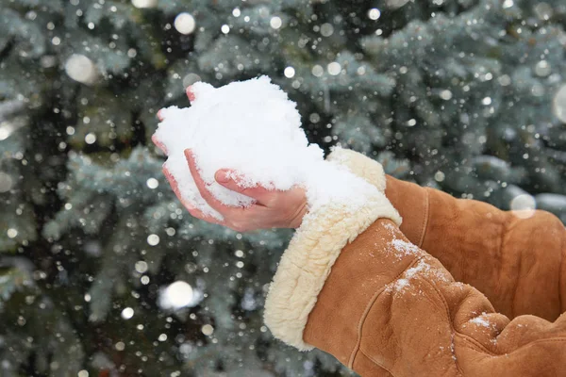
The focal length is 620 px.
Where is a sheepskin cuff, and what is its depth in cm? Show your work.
Location: (321, 253)
Opposite edges: (272, 332), (375, 162)
Apparent size = sqrt((375 - 272)^2 + (332 - 162)^2) = 199 px
Actual size ≈ 21.0 cm
Depth = focal length * actual size / apparent size = 620 * 21.0 / 199 = 65.4 cm
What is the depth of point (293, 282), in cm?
66.0
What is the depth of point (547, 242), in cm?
74.3
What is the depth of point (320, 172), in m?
0.69
